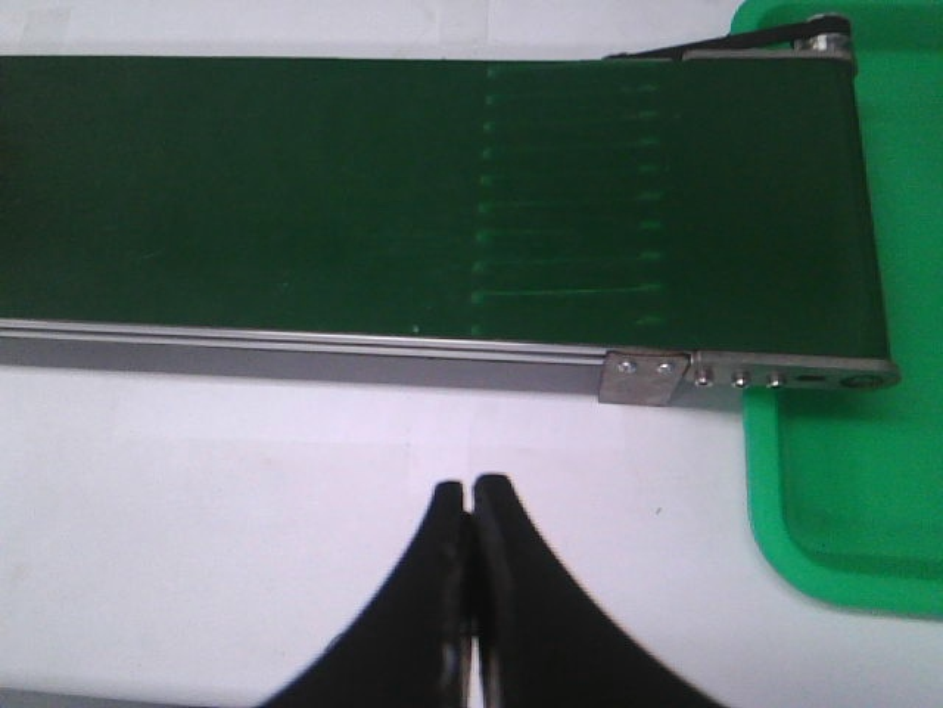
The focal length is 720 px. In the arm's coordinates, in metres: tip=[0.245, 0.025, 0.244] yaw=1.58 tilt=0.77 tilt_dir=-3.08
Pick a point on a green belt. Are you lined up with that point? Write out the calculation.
Green belt: at (295, 192)
Where the gripper would land if lowered straight down: (510, 614)
Gap right in the image ≈ -0.091 m
Gap up in the image ≈ 0.181 m
Image right, in the arm's axes = (cos(yaw), sin(yaw)) = (cos(1.58), sin(1.58)) = (-0.009, 1.000)
Image up, in the arm's axes = (-sin(yaw), cos(yaw)) = (-1.000, -0.009)
Move = gap right × image right + gap up × image up = -0.091 × (-0.009, 1.000) + 0.181 × (-1.000, -0.009) = (-0.180, -0.093) m
Goal = tip + move = (0.245, 0.025) + (-0.180, -0.093) = (0.065, -0.068) m
Distance to move = √((-0.180)² + (-0.093)²) = 0.203 m
Lined up (within 0.02 m)? 0.203 ≥ 0.02, so no
